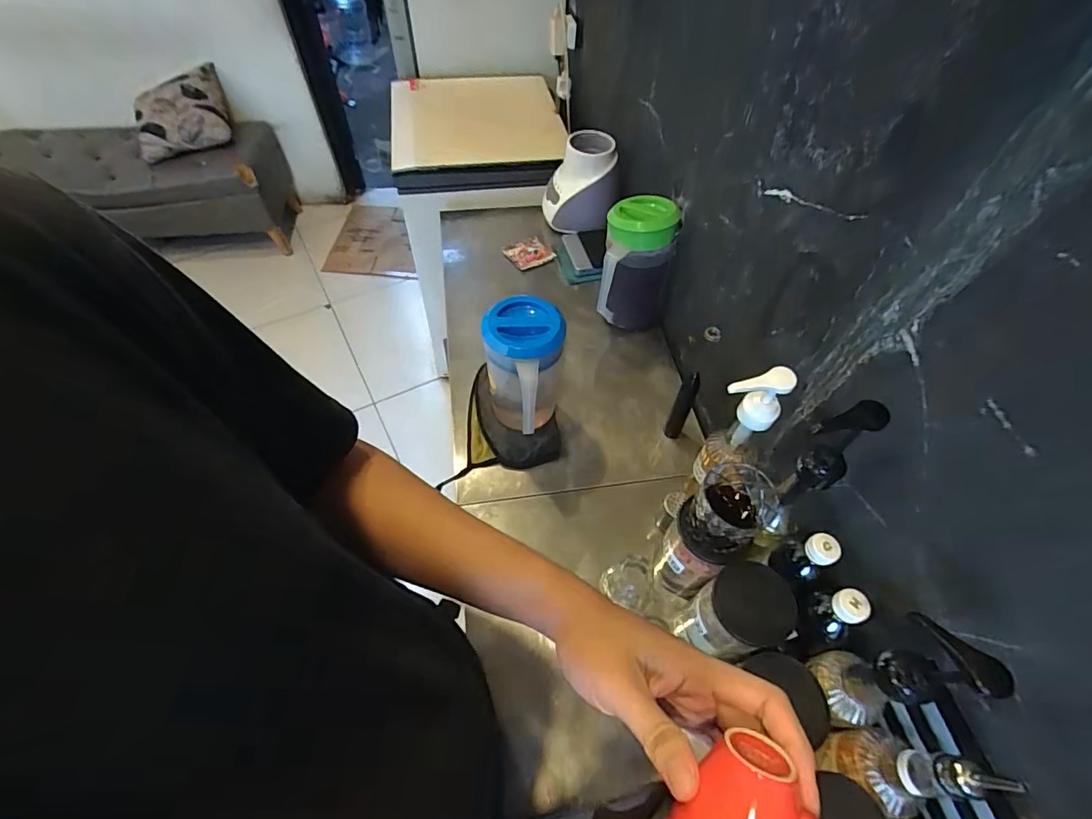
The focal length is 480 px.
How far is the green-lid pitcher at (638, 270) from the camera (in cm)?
95.8
